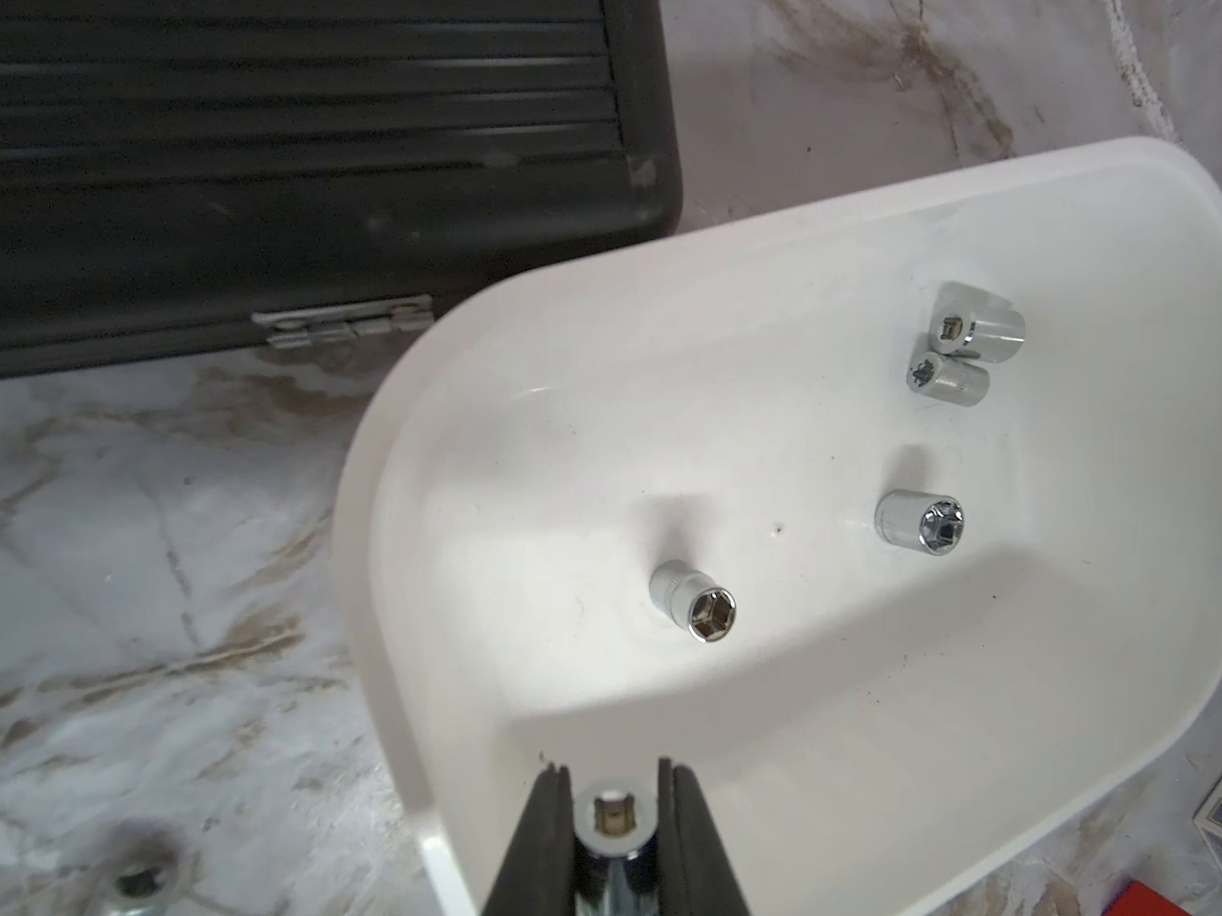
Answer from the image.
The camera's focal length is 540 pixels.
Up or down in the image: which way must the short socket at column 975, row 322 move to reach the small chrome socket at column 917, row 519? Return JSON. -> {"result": "down"}
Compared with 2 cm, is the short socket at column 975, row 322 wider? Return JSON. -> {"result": true}
